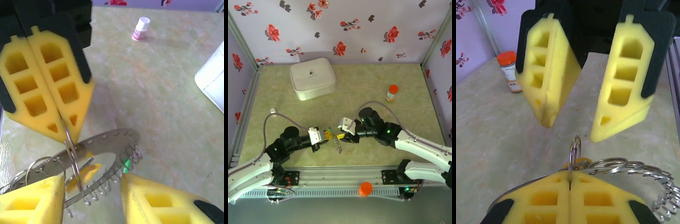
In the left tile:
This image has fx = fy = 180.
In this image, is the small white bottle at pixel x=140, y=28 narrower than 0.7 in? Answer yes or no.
no
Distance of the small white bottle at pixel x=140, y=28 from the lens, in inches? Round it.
The depth is 17 in.
